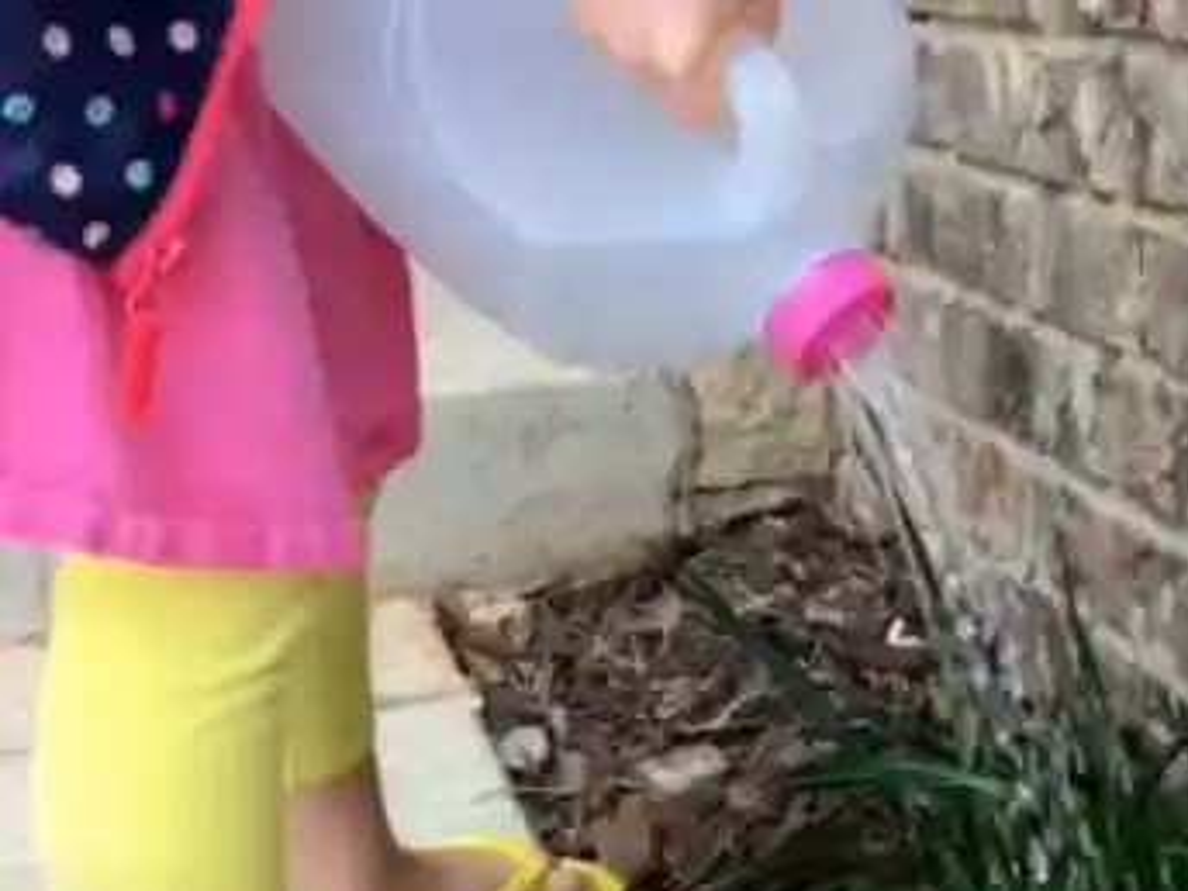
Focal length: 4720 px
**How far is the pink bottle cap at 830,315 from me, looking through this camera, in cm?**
146.9 cm.

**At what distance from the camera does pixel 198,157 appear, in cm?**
147.2 cm.

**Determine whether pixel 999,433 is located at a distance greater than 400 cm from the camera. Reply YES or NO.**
NO.

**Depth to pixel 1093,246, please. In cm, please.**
205.4 cm.

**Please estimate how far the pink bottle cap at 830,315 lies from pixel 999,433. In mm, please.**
745 mm.

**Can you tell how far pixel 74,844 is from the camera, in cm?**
154.5 cm.

